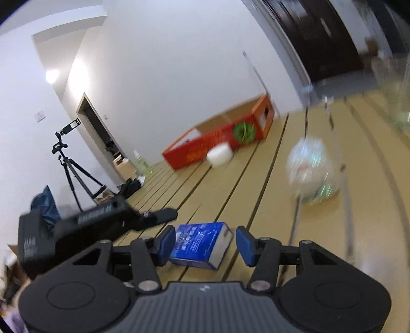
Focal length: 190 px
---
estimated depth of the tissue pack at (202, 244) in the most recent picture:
19.8 centimetres.
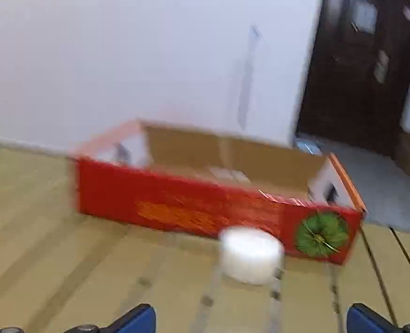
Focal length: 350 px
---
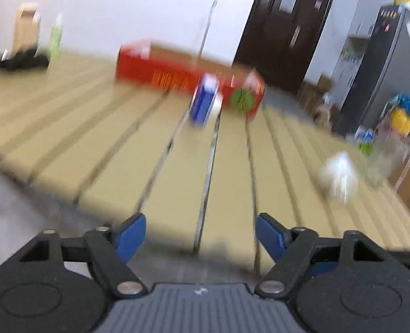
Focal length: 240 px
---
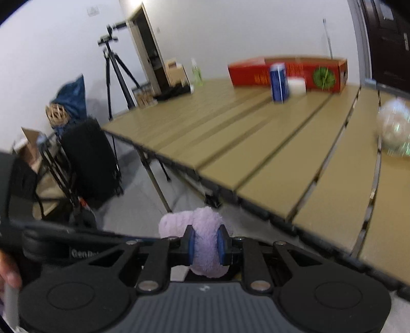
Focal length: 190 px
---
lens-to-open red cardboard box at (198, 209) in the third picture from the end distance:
38.0 centimetres.
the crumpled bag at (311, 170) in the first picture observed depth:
16.8 centimetres.
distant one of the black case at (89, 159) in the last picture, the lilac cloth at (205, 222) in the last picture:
The black case.
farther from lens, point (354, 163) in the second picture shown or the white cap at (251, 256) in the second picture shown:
Point (354, 163) in the second picture shown.
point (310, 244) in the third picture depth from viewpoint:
8.6 centimetres.
